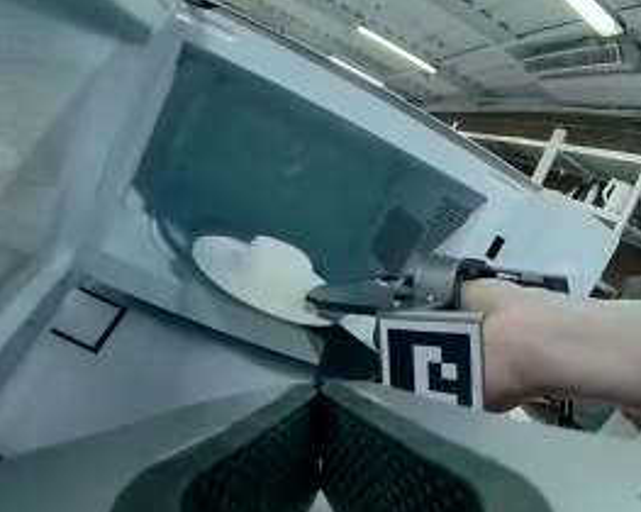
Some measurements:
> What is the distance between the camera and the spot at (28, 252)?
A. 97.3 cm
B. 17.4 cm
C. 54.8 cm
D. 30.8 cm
B
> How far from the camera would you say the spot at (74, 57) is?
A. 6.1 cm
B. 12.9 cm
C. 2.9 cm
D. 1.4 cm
B
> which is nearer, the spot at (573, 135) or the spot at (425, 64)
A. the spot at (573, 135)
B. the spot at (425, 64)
A
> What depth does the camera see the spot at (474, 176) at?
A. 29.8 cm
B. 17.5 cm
A
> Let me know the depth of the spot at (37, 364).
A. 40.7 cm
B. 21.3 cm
B
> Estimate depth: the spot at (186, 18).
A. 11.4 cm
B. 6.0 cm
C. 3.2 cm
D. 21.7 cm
D
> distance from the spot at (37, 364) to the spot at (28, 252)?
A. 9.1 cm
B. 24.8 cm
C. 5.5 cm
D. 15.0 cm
A
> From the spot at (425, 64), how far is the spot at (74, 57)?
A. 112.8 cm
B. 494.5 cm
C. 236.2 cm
B
